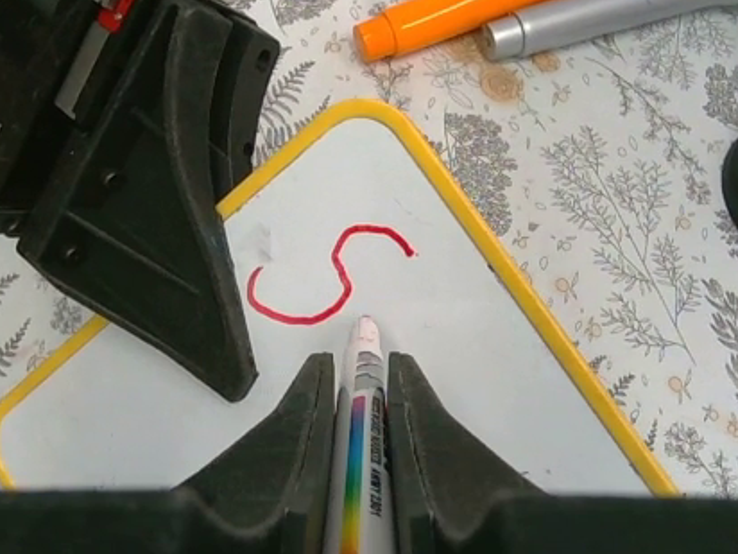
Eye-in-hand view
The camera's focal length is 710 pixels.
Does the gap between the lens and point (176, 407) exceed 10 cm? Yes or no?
yes
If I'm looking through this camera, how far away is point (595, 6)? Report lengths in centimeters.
47.2 cm.
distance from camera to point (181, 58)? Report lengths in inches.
About 7.9 in from the camera.
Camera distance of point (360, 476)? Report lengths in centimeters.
The camera is 10.2 cm from point (360, 476).
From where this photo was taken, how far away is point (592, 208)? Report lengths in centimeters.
The camera is 45.2 cm from point (592, 208).
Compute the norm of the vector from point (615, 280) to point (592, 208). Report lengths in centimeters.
Close to 5.0 cm.
